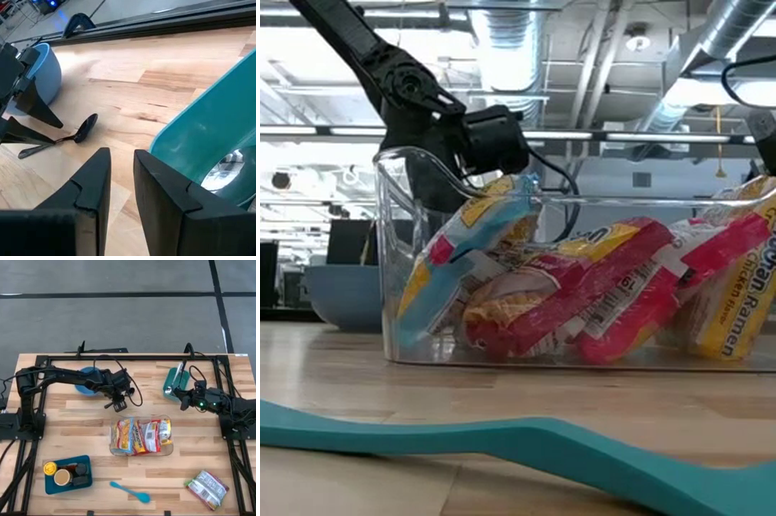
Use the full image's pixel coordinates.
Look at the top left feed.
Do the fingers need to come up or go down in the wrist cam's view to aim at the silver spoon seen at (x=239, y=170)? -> Down, in the image.
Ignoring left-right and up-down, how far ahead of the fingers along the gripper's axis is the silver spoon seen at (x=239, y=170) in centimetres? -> About 5.1cm.
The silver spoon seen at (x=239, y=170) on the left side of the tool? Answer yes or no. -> no
